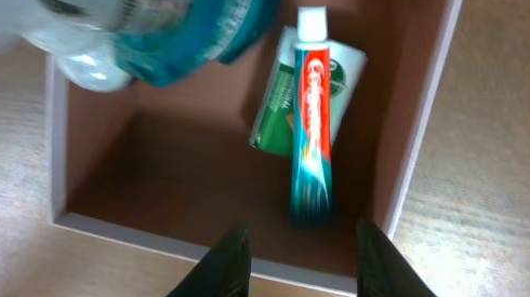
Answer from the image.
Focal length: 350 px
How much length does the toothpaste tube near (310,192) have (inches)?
Around 5.6 inches, longest side.
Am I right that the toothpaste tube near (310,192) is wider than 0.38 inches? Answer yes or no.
yes
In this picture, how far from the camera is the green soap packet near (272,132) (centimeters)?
It's roughly 24.5 centimeters from the lens.
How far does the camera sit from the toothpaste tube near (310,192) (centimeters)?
Looks like 23.5 centimeters.
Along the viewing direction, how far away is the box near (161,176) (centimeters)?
28.7 centimeters or so.
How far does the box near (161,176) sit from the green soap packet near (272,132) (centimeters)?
Close to 11.0 centimeters.
